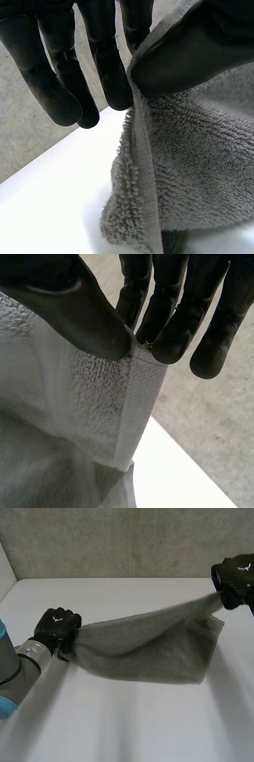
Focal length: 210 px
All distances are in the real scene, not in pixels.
Measure the straight-line distance from the point at [197, 340] to the point at [195, 395].
approximately 165 millimeters
Give an estimate of the distance between the point at [197, 409] and the point at [204, 444].
approximately 109 millimeters
The point at [252, 456] — depth?
approximately 563 millimeters
Would you say the point at [204, 444] is behind the point at [182, 483], depth-wise, from the camera's view? Answer yes or no.
yes
If you stretched a string from the point at [193, 441] straight to the point at [182, 483], how long would it be?
approximately 169 millimeters
Estimate depth: the point at [197, 340].
approximately 608 millimeters
If I'm looking through this camera, how far away is the point at [197, 409]?
approximately 623 millimeters
